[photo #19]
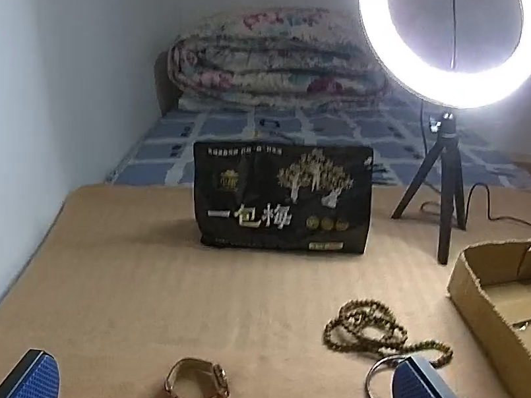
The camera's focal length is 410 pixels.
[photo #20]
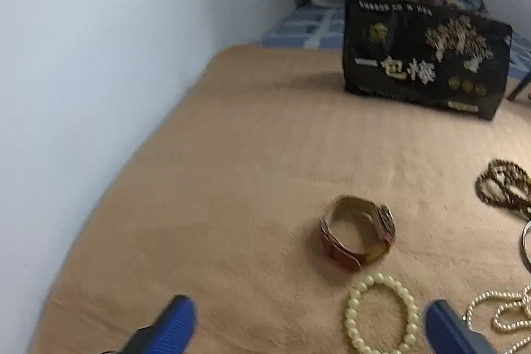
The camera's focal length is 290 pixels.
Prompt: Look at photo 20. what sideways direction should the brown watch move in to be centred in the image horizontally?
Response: left

